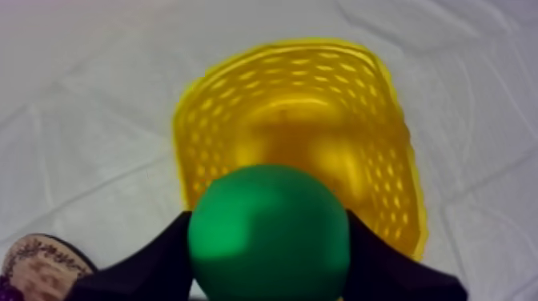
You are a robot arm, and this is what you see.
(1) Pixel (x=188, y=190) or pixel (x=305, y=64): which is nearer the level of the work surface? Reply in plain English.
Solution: Pixel (x=305, y=64) is lower.
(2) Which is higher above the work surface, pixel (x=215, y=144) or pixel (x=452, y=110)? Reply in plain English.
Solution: It's pixel (x=215, y=144).
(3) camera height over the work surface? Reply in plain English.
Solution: It's 12.7 inches up.
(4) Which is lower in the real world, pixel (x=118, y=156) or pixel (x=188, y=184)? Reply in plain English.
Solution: Pixel (x=118, y=156) is lower.
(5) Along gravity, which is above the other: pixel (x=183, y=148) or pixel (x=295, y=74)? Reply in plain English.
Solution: Pixel (x=183, y=148) is higher.
